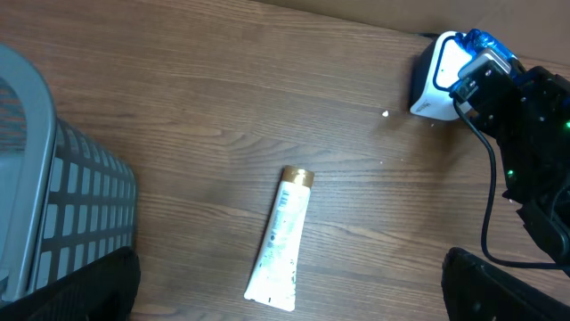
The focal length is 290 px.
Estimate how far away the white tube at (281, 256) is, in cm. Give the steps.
Real size ≈ 20.9 cm
Edge pixels: (268, 304), (306, 171)
Size in the image = √((306 − 268)² + (304 − 171)²) = 138 px
Distance = focal length × real size ÷ size in the image = 290 × 20.9 ÷ 138 = 43.9 cm
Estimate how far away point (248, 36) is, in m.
0.52
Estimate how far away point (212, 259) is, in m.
0.45
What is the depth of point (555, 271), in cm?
49.3
